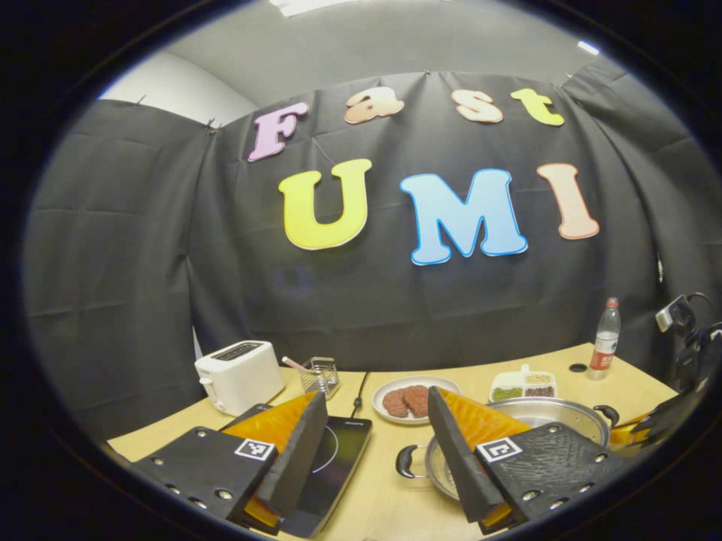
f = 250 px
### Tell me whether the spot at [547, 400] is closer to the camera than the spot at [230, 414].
yep

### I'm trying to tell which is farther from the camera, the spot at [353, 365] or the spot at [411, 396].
spot at [353, 365]

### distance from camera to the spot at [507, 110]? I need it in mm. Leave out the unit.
670

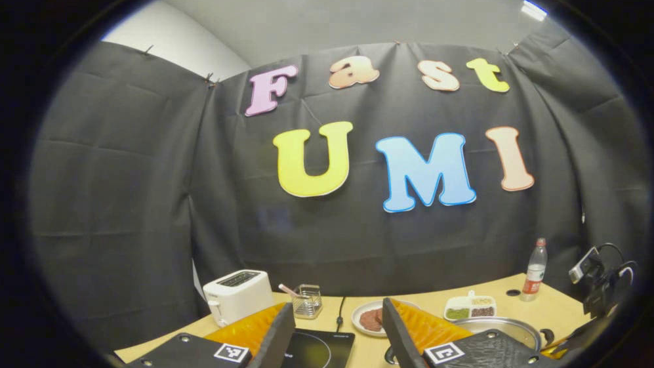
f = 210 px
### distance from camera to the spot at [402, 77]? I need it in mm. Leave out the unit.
890

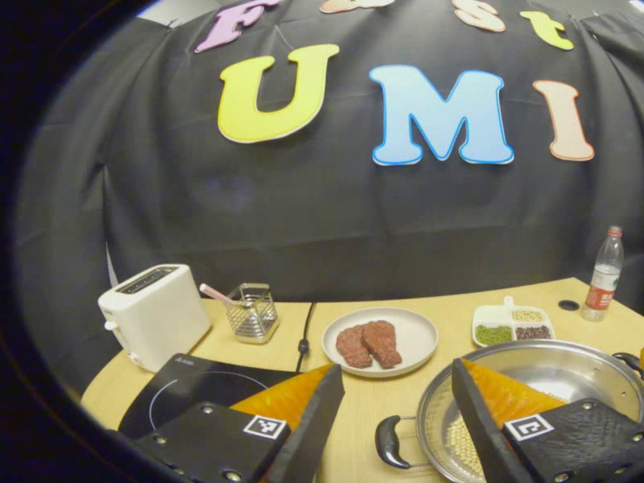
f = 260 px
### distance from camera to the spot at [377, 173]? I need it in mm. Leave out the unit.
616

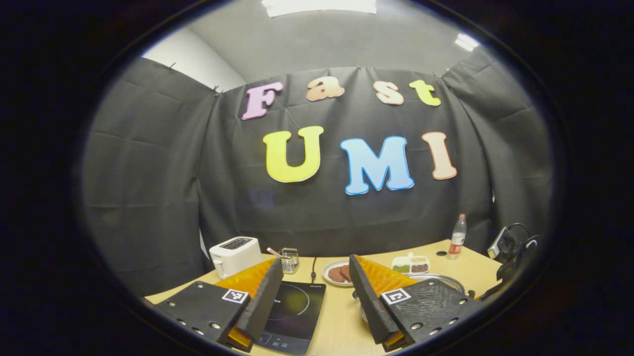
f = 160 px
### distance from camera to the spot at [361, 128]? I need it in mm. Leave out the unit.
844

